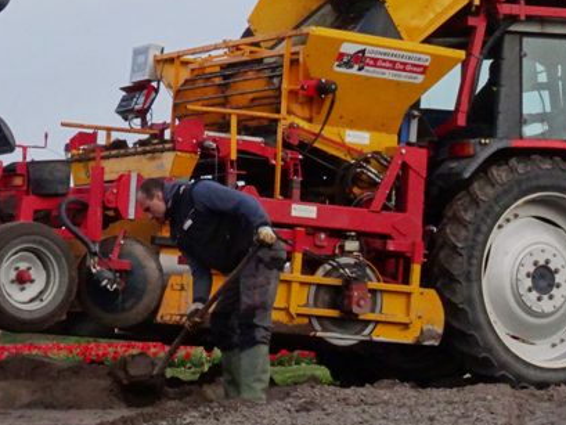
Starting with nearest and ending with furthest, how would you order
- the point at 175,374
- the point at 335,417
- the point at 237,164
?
1. the point at 335,417
2. the point at 237,164
3. the point at 175,374

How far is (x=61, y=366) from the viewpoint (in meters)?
11.5

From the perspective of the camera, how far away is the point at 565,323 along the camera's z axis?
37.6ft

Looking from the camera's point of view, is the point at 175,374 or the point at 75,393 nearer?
the point at 75,393

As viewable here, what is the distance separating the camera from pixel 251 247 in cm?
986

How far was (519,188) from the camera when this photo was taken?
430 inches

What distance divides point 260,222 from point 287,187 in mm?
1352

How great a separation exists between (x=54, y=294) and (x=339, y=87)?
2.38 meters

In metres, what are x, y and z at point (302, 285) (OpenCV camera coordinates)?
(0.13, 0.49, 10.61)

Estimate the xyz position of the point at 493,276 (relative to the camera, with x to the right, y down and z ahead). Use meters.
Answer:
(1.49, 0.45, 11.19)

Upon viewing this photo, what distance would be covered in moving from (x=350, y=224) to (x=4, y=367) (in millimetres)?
2759

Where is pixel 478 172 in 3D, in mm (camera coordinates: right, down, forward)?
(1369, -281, 11079)

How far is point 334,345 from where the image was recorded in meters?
12.4

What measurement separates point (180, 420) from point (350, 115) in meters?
2.99

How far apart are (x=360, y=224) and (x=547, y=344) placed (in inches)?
69.3

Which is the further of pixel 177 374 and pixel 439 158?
pixel 177 374

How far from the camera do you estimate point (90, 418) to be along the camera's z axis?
32.8 ft

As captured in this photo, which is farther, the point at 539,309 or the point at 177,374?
the point at 177,374

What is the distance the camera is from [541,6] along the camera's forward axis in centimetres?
1161

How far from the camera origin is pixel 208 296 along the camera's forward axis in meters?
10.2

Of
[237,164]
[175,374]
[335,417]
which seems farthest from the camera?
[175,374]

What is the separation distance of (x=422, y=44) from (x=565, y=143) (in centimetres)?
129

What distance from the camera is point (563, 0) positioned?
11721 millimetres
